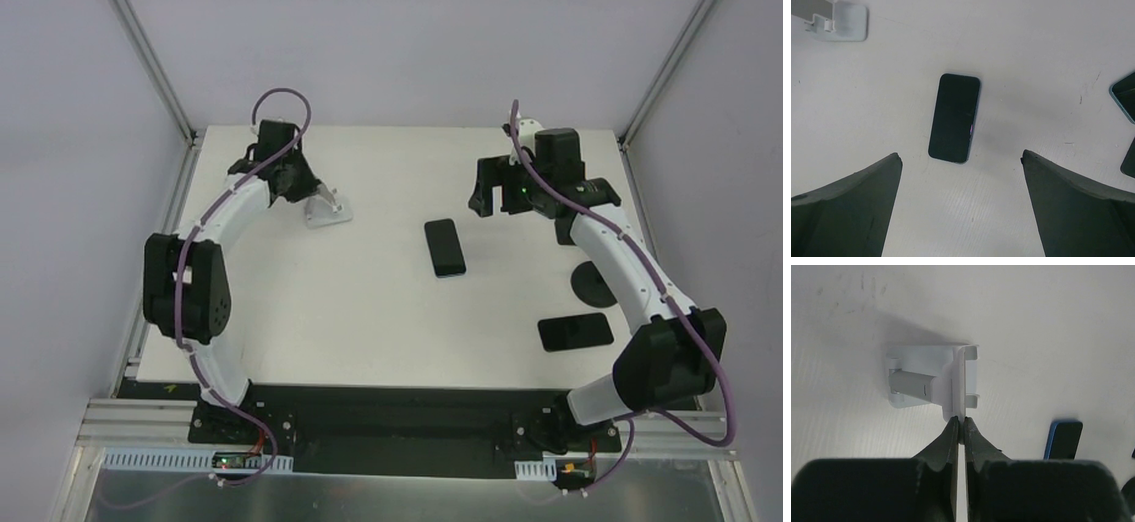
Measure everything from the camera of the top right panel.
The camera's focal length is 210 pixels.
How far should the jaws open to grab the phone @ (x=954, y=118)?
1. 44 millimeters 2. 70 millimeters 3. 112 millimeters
2
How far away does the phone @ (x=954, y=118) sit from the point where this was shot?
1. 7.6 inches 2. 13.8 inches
2
